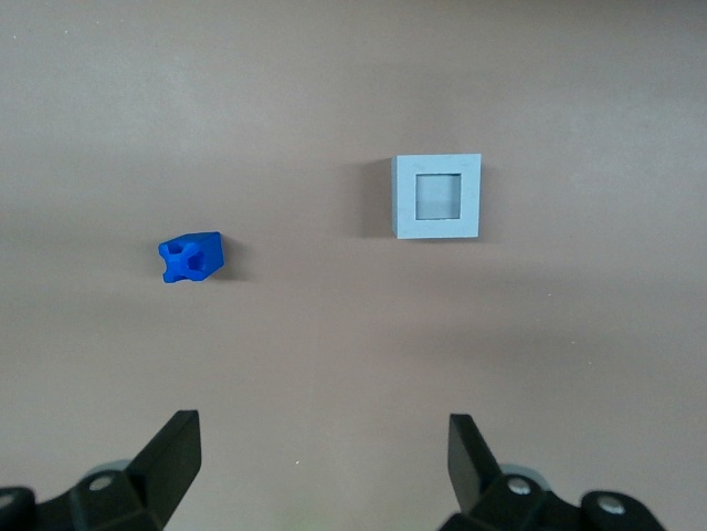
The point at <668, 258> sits 56.2 centimetres from the camera.
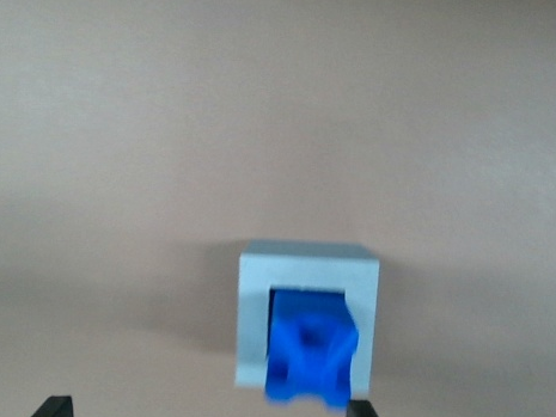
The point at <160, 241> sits 37.9 centimetres from the camera.
